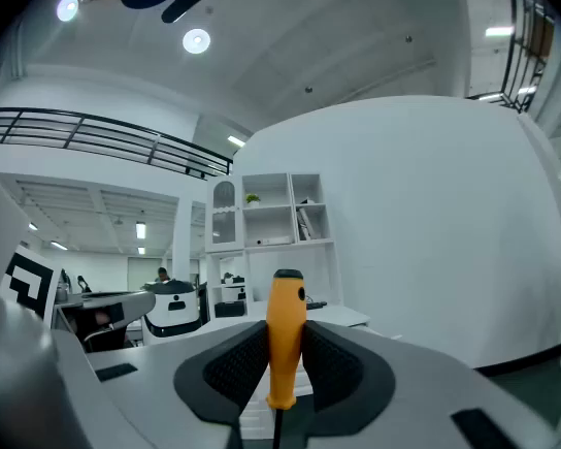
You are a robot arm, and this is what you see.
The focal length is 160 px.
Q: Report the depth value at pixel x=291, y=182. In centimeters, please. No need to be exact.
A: ~128 cm
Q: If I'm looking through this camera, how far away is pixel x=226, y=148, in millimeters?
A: ~4360 mm
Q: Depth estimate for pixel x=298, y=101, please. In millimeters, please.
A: ~3841 mm
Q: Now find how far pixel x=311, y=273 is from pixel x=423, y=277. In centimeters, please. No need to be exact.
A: ~98 cm
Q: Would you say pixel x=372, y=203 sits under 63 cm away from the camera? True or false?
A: false
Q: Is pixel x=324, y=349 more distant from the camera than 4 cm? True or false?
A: true
